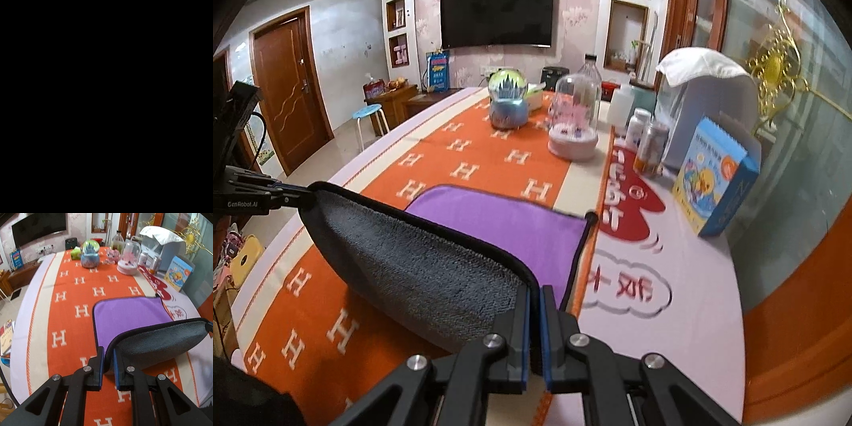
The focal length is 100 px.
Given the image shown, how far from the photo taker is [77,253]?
501mm

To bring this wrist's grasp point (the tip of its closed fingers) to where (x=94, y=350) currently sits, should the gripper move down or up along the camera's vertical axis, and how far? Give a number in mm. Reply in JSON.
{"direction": "down", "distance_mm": 41}

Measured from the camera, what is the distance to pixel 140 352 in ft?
0.436

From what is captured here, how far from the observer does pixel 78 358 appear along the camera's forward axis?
243 millimetres

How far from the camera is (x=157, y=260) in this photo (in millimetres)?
426

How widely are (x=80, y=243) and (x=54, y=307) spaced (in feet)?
6.221

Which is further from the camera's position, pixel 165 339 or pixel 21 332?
pixel 21 332

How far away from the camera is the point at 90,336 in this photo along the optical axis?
11.03 inches

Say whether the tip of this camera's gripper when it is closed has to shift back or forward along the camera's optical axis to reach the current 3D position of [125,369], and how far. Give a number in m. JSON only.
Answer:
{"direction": "back", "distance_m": 0.054}

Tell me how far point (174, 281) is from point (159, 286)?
0.119 meters

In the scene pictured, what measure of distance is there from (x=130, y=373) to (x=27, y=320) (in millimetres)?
387

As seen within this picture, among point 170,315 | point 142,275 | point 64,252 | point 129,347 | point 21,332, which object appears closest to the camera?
point 129,347

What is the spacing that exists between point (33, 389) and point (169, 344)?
13.69 inches

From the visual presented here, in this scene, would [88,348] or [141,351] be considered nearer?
[141,351]

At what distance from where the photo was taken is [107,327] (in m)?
0.296

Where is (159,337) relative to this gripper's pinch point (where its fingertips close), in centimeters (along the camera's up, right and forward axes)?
(1.3, 8.3, 1.1)

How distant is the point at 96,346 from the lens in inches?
10.38

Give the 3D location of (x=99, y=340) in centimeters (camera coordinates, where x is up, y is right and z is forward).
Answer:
(-5.7, -1.9, 27.1)

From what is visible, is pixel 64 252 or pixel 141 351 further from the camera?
pixel 64 252

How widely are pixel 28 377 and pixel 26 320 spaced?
0.673ft

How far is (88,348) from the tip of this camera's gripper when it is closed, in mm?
145

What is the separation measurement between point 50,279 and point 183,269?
0.684 m

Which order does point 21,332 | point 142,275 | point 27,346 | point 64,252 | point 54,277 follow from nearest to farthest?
point 27,346, point 21,332, point 54,277, point 142,275, point 64,252

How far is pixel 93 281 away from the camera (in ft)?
1.362

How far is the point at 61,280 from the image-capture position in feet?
1.365

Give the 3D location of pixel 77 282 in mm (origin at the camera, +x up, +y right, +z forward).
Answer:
(164, -126, 410)

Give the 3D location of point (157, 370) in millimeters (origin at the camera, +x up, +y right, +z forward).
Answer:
(-143, 144, 233)
